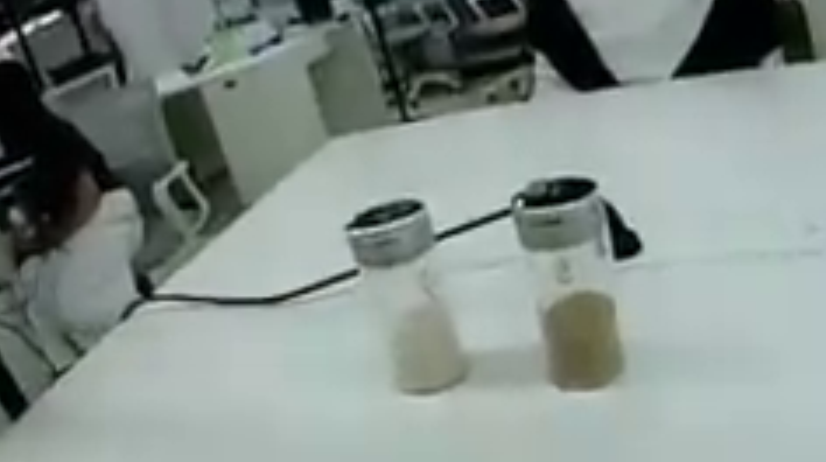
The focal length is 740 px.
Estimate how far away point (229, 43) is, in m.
3.921
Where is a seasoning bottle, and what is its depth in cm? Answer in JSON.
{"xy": [393, 236], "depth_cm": 44.8}
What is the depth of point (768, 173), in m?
0.615
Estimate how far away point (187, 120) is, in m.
3.534
